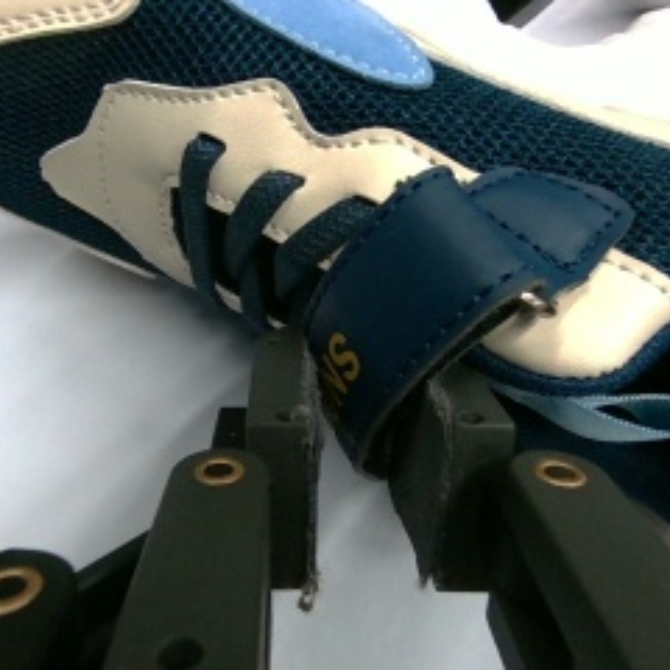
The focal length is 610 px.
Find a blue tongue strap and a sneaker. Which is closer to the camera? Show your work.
Blue tongue strap: pixel (456, 247), depth ≈ 8.2 cm
Sneaker: pixel (283, 160), depth ≈ 11.3 cm
Compare the depths: 8.2 < 11.3
Closer: blue tongue strap
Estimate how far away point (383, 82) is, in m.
0.11
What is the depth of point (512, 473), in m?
0.07
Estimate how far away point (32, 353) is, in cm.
17.2
